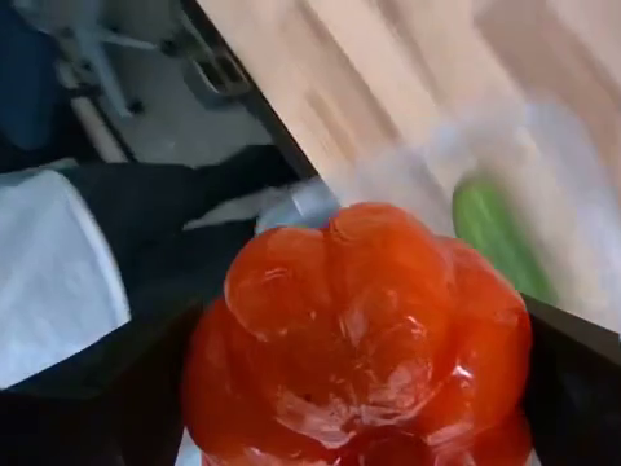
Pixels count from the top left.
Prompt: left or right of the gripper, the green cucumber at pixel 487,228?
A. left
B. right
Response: B

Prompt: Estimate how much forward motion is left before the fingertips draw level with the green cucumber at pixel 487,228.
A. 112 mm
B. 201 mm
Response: B

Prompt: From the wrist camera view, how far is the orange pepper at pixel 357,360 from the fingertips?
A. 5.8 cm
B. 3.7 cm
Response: B

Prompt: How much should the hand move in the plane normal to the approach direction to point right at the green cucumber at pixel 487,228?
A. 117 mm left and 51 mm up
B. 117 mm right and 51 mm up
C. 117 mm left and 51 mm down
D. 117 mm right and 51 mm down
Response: D

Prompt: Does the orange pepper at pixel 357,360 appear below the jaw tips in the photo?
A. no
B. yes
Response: B

